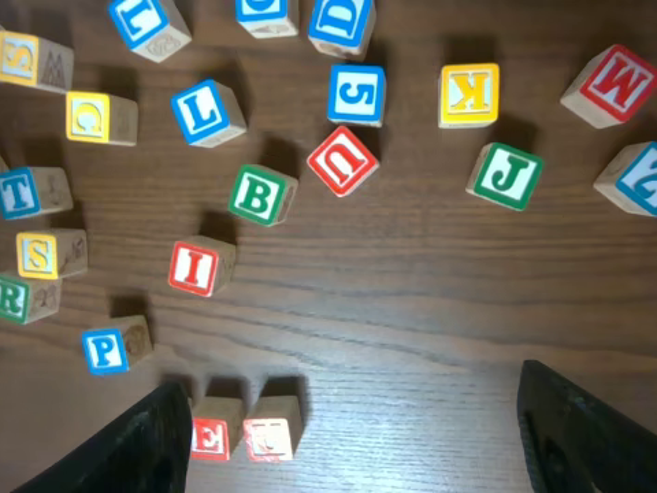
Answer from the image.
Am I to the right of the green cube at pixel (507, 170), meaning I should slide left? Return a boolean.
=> false
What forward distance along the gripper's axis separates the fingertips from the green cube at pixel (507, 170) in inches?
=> 6.5 inches
